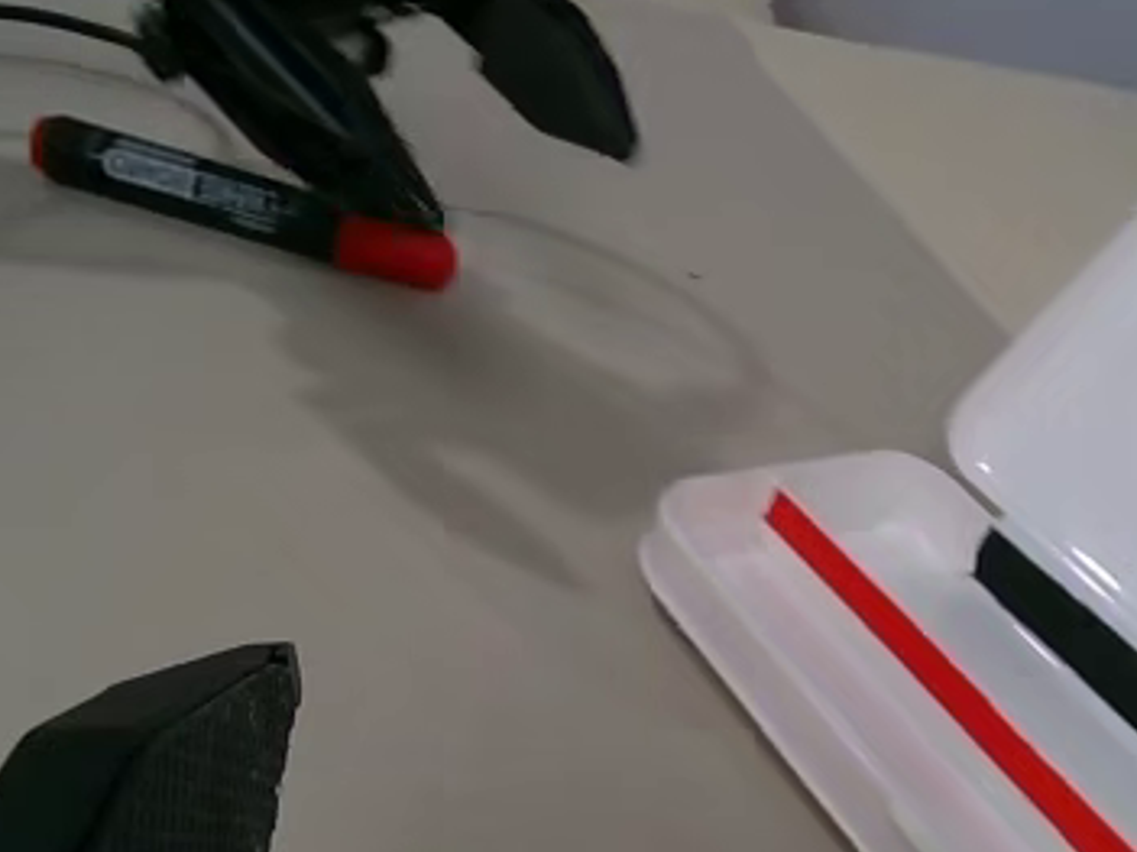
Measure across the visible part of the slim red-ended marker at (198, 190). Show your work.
Physical span ≈ 13.0 cm
Opposite edges: (29, 140), (454, 268)
Span in pixels = √((454 − 29)² + (268 − 140)²) = 444 px
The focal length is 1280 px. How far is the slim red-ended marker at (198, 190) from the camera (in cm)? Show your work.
Distance from the camera = focal length × physical span / span in pixels = 1280 × 13.0 / 444 = 37.5 cm
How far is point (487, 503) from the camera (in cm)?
31.5
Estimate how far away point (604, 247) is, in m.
0.450
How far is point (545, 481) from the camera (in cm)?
33.0
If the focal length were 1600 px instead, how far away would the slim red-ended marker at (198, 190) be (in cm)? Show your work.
Distance from the camera = focal length × physical span / span in pixels = 1600 × 13.0 / 444 = 46.8 cm
